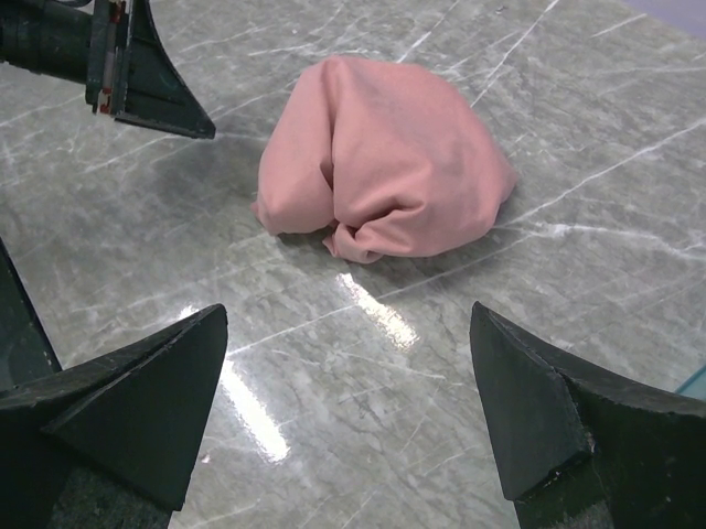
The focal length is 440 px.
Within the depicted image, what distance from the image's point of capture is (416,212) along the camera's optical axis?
0.316 metres

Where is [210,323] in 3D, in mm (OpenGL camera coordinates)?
(-46, -19, -133)

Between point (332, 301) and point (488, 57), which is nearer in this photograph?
point (332, 301)

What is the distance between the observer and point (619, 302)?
0.353 meters

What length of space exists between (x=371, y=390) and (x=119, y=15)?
1.166 feet

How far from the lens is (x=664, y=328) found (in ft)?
1.113

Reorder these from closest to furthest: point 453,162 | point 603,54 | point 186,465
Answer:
point 186,465
point 453,162
point 603,54

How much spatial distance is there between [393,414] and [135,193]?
1.221ft

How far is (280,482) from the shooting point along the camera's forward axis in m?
0.340

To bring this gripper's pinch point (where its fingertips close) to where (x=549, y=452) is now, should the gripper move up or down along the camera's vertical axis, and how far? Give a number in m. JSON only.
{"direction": "down", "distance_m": 0.019}

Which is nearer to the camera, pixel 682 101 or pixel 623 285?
pixel 623 285

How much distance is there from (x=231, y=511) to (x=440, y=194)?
294 mm

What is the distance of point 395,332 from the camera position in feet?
1.225

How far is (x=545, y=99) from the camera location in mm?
446

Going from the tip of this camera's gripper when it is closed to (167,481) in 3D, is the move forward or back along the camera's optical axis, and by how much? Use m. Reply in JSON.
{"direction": "back", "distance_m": 0.046}

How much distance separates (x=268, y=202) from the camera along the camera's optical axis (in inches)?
14.14

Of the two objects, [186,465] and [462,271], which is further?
[462,271]

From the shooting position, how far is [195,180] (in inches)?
18.87

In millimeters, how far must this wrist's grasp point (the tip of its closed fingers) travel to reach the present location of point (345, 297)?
245

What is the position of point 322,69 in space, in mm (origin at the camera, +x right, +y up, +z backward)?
(-34, 170, -381)

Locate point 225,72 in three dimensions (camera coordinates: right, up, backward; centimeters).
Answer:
(-17.1, 23.9, -54.2)

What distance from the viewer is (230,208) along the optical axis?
0.456m

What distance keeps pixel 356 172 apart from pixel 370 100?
0.070 meters

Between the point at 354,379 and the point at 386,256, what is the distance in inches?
4.54

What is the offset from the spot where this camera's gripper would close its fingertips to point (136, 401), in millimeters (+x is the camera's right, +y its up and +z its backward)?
(-42, -11, 59)

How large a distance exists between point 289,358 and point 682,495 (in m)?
0.346

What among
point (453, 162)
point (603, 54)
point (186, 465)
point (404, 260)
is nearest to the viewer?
point (186, 465)
